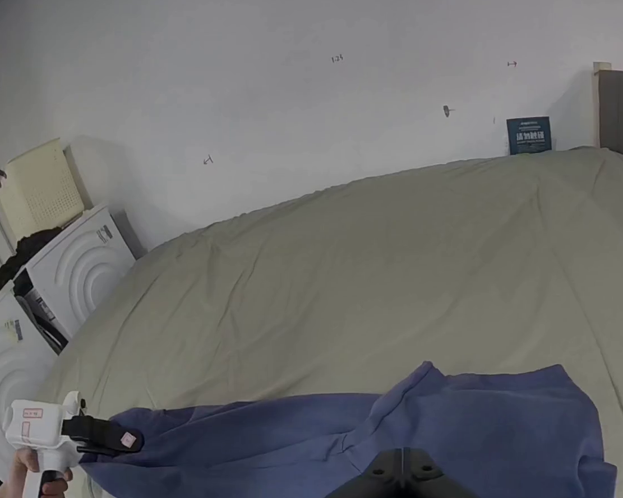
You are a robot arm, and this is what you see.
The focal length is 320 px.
Work out how far the spot at (494,352) is from the camera's viewpoint.
[A] 205 mm [B] 304 mm
Answer: B
The spot at (184,270) vs the spot at (516,218): is the first one farther from the camera?
[A] Yes [B] No
Answer: A
I need to know: is the spot at (375,110) over 2600 mm from the camera?
[A] No [B] Yes
Answer: A
